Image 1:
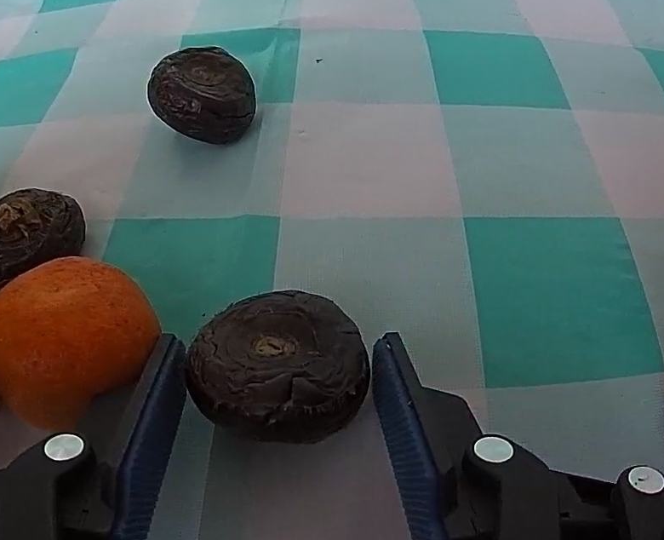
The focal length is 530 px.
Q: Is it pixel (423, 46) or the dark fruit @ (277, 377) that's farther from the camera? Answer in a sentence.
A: Between pixel (423, 46) and the dark fruit @ (277, 377), the greater distance from the camera belongs to pixel (423, 46).
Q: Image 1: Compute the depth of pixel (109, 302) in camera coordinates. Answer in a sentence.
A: The photo places pixel (109, 302) at a depth of 107 mm.
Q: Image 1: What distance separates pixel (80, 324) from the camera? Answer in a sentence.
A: In camera coordinates, pixel (80, 324) has a depth of 101 mm.
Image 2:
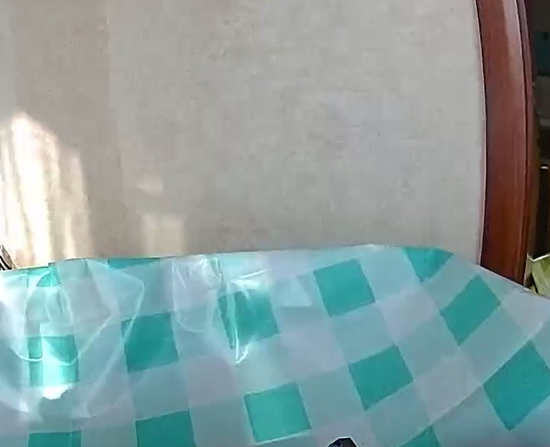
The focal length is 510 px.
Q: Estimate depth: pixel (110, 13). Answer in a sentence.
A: Along the camera's viewing axis, pixel (110, 13) is 1037 mm out.
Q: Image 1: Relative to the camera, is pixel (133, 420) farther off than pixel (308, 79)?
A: No.
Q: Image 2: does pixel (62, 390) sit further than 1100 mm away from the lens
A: No.
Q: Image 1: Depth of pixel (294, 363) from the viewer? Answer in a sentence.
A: The z-distance from the camera to pixel (294, 363) is 107 mm.
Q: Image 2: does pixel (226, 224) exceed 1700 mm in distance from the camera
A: No.
